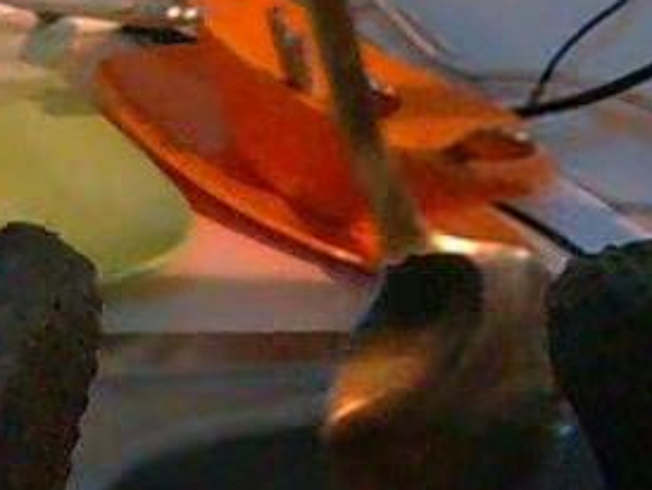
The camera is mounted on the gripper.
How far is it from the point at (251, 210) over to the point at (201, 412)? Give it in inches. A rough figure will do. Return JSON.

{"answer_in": 5}

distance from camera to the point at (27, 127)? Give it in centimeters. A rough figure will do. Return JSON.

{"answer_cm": 34}

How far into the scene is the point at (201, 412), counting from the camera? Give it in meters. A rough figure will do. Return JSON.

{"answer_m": 0.26}

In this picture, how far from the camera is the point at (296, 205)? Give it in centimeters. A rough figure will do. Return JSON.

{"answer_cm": 40}

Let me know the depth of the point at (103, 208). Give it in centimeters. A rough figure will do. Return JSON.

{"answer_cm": 30}

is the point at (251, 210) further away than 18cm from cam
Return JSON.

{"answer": true}

